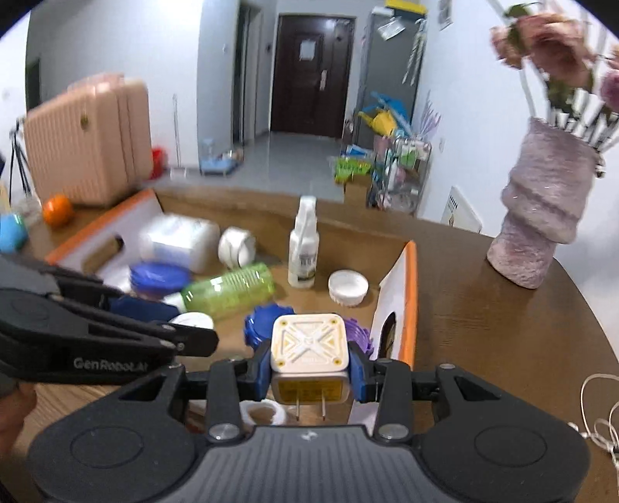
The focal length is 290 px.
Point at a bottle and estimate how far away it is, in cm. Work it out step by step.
Position in the image: (304, 236)
Opposite edges: (290, 241), (319, 243)
Apparent span = √((319 − 290)² + (243 − 241)²) = 29 px
True span ≈ 2.7 cm
Depth = focal length × true span / apparent span = 290 × 2.7 / 29 = 27.0 cm
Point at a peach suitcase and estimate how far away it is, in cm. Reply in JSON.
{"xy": [89, 151], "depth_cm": 34.3}
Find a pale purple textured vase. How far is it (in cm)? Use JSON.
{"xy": [544, 194], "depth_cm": 26.3}
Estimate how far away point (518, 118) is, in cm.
63.7
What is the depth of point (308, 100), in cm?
386.0
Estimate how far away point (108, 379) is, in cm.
8.0
